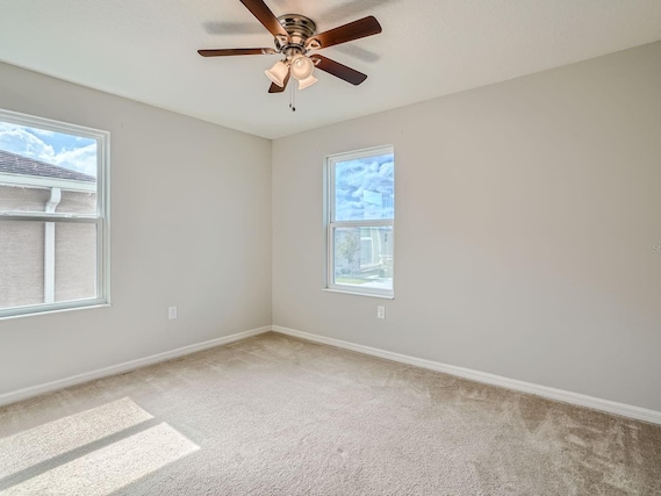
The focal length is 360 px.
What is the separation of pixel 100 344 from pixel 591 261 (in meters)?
3.87

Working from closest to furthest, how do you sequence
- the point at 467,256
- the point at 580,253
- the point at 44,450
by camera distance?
the point at 44,450, the point at 580,253, the point at 467,256

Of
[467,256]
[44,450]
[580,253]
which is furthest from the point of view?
[467,256]

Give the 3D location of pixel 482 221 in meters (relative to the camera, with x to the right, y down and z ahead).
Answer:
(1.25, -0.22, 2.94)

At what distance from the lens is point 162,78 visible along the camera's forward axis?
275cm

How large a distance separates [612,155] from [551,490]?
2.10 meters

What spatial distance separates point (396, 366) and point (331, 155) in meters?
2.29

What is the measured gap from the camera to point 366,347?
12.0ft

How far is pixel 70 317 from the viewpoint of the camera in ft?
9.29

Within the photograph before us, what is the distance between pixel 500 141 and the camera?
2.85 m

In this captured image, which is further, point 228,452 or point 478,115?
point 478,115

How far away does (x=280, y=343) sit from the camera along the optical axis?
399cm

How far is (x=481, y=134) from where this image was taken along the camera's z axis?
2926 millimetres

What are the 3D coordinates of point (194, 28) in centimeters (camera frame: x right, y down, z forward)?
(-80, -130, 210)

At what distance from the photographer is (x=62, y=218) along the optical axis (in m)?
2.83

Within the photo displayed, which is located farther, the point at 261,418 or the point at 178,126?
the point at 178,126

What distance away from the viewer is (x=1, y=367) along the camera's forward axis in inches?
98.6

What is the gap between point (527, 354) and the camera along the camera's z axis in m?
2.76

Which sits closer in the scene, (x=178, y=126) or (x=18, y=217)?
(x=18, y=217)

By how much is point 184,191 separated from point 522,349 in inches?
132

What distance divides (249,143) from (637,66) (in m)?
3.50

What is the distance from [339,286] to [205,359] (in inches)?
61.8

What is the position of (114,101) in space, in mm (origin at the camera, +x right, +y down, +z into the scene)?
(-1867, -1264, 3061)
